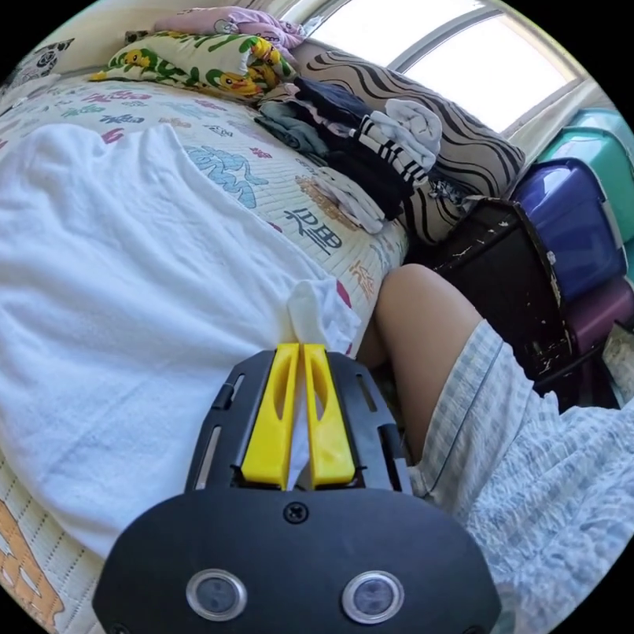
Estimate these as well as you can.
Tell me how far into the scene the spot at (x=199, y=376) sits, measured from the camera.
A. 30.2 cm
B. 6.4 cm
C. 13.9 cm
C

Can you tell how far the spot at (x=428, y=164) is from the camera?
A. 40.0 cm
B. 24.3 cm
A

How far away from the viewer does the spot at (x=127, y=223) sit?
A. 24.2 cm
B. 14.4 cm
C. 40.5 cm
B

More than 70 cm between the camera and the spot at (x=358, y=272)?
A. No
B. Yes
A

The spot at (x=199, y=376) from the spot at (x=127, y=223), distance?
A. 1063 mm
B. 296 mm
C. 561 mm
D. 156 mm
D

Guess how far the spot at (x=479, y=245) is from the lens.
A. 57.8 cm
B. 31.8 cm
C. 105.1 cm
A

